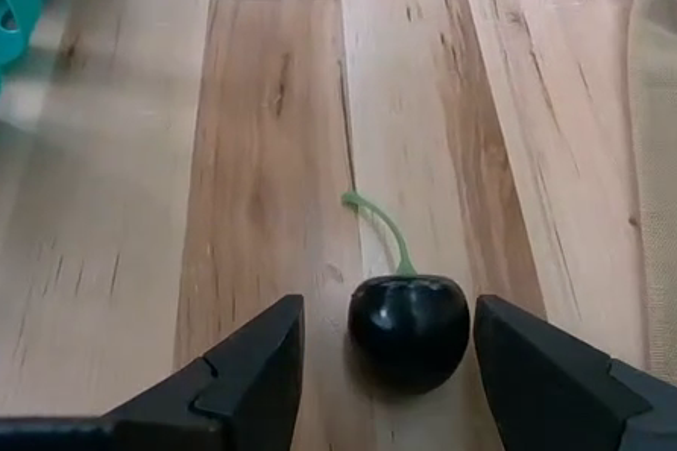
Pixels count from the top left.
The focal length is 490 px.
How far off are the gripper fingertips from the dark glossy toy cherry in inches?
0.4
